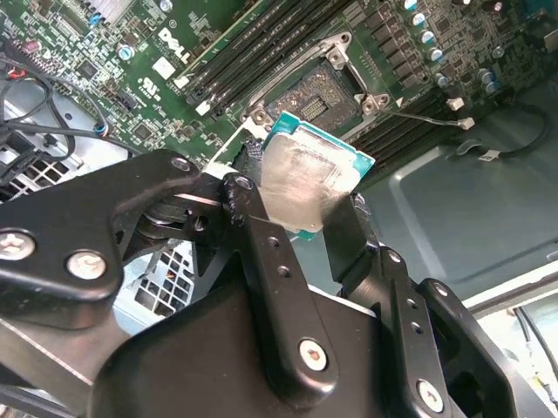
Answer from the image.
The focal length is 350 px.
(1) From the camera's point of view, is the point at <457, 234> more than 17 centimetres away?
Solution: Yes
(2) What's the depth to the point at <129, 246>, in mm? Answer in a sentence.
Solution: From the viewpoint of this photo, the point at <129, 246> is 95 millimetres away.
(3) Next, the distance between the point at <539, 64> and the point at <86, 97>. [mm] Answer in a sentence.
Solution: The distance separating the point at <539, 64> and the point at <86, 97> is roughly 342 millimetres.
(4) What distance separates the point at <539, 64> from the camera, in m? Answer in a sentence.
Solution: The point at <539, 64> lies at roughly 0.251 metres from the camera.
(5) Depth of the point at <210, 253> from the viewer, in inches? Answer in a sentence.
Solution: From the lens, the point at <210, 253> is about 4.3 inches away.
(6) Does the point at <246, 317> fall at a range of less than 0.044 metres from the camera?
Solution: No
